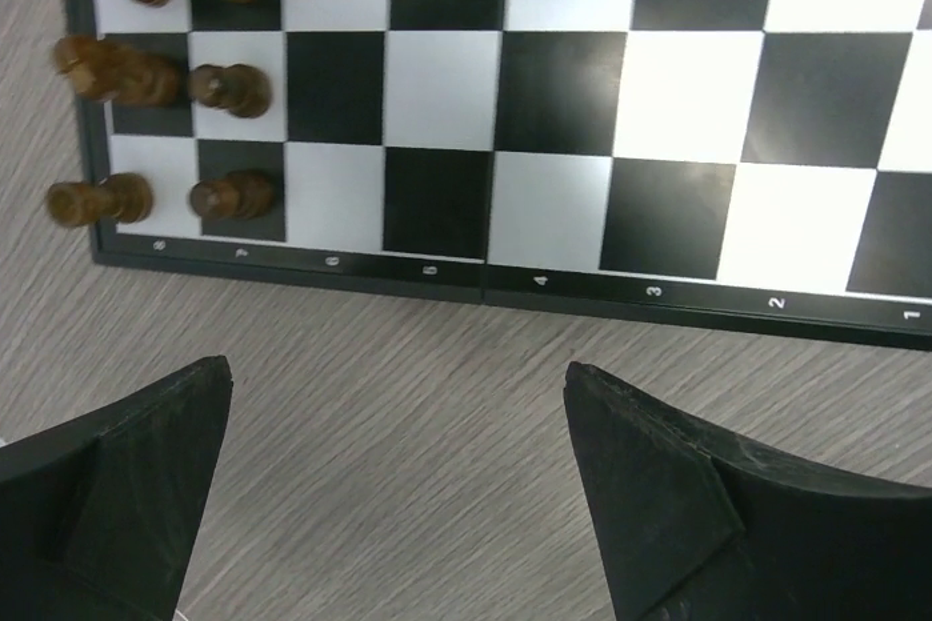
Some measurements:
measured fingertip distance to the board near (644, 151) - 9 cm
